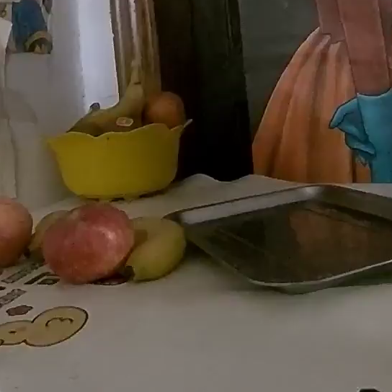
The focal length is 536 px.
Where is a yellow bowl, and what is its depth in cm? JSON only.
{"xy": [117, 163], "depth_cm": 71.1}
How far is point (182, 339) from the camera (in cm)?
29.9
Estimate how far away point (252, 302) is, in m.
0.34
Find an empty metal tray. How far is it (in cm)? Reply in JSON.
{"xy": [331, 237], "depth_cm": 45.2}
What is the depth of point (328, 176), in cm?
101.9
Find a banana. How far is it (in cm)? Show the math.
Pixel: (156, 248)
Edge pixels: (133, 246), (184, 256)
Size in the image = √((184 − 133)² + (256 − 246)²) = 52 px
Actual size ≈ 4.1 cm
Depth = focal length × actual size ÷ size in the image = 536 × 4.1 ÷ 52 = 42.3 cm
